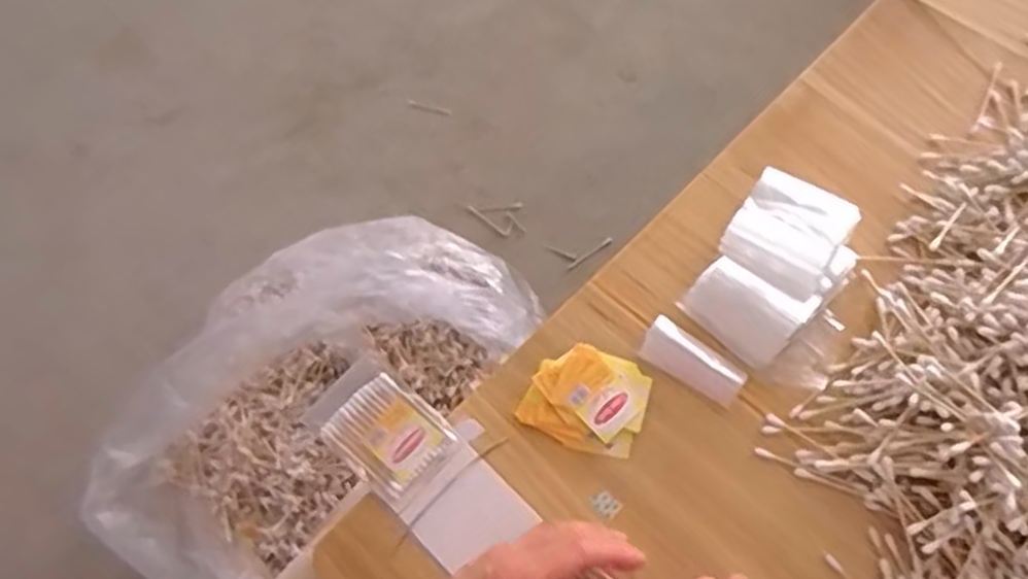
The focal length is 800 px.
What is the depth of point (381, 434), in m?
0.498
